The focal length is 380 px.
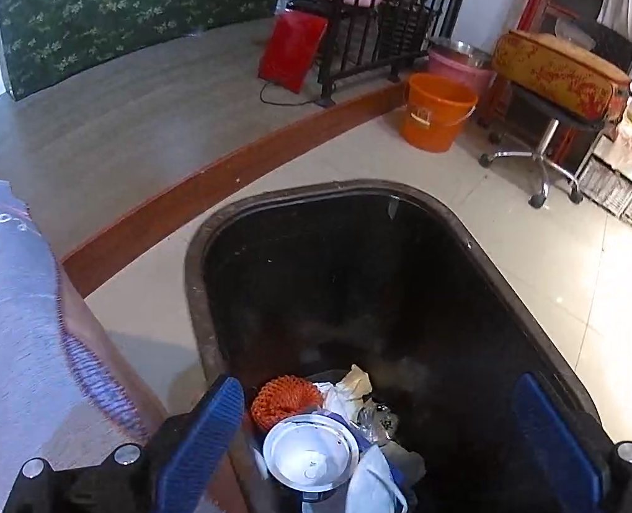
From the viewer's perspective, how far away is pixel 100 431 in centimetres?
11.9

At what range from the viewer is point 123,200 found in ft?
3.085

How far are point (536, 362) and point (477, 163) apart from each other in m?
1.417

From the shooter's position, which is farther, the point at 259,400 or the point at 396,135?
the point at 396,135

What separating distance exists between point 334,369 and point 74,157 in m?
1.130

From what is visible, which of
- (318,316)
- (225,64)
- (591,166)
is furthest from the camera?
(225,64)

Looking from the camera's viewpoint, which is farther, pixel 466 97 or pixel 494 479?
pixel 466 97

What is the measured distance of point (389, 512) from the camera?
293mm

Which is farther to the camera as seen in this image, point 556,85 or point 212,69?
point 212,69

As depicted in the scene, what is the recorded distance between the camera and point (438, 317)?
1.034 ft

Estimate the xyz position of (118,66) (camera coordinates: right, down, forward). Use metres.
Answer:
(-1.052, -0.958, 1.586)

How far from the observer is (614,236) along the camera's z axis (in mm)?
1249

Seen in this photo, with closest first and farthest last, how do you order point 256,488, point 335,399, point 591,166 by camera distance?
point 256,488
point 335,399
point 591,166

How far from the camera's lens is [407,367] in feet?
1.265

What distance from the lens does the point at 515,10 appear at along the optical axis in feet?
4.673

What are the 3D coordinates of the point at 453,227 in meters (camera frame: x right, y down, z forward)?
(0.106, -0.024, 0.282)

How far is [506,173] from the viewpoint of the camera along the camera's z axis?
4.717 ft

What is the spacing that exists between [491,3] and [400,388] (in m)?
1.970

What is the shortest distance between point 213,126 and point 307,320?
3.323ft

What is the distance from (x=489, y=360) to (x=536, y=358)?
0.167 feet

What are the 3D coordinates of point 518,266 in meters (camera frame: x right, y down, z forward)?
(0.629, 0.026, 1.072)

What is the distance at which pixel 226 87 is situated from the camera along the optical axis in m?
1.416

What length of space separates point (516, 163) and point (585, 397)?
1601mm
